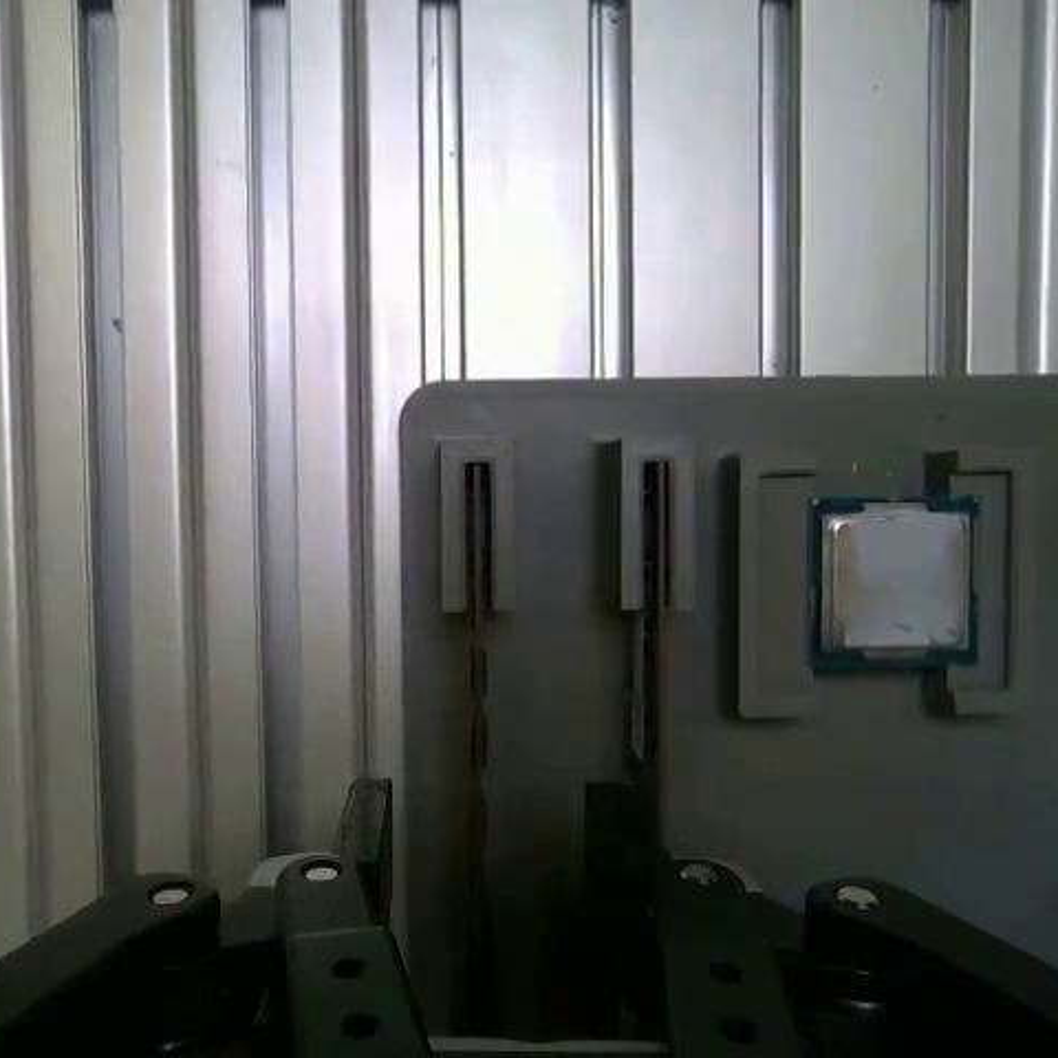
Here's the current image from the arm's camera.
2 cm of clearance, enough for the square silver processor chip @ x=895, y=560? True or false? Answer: False
